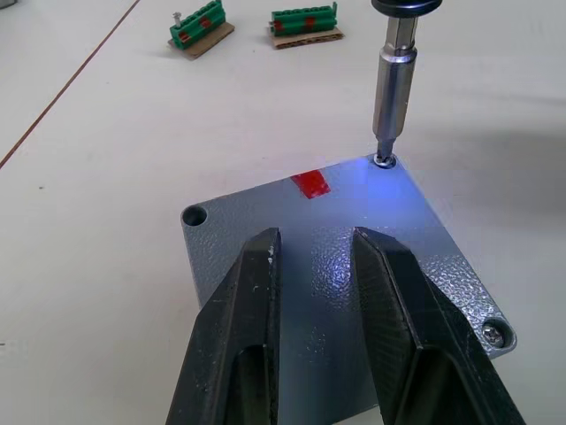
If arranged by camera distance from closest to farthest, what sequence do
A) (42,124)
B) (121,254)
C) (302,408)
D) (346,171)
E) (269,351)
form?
(269,351), (302,408), (346,171), (121,254), (42,124)

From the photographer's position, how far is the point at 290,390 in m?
0.084

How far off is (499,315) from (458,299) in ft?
0.034

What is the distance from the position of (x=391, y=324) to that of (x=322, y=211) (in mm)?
51

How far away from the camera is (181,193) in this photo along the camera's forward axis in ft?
0.608

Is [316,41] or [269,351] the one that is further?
[316,41]

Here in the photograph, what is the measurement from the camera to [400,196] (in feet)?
0.373

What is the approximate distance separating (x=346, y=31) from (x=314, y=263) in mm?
228

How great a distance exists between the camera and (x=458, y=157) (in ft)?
0.630

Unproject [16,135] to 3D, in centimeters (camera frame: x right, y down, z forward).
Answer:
(-16.9, -4.8, 21.6)

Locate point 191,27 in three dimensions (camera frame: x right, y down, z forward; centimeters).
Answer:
(-6.5, -12.8, 24.1)

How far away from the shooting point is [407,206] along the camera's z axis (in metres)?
0.111

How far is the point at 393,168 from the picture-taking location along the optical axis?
120 millimetres

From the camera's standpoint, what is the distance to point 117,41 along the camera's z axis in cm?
27.0

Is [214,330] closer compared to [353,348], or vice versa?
[214,330]

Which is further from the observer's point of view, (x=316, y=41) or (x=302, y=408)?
(x=316, y=41)

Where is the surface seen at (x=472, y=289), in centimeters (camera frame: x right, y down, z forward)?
(5.2, 2.1, 9.5)

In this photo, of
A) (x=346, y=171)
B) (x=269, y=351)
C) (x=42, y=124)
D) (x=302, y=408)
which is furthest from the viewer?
(x=42, y=124)

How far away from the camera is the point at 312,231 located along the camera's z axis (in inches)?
4.25

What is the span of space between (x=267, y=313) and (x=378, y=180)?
7.0 centimetres

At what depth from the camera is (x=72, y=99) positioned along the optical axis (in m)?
0.233

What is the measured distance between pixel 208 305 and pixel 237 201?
0.050m

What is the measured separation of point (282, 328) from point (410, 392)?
3.8 centimetres
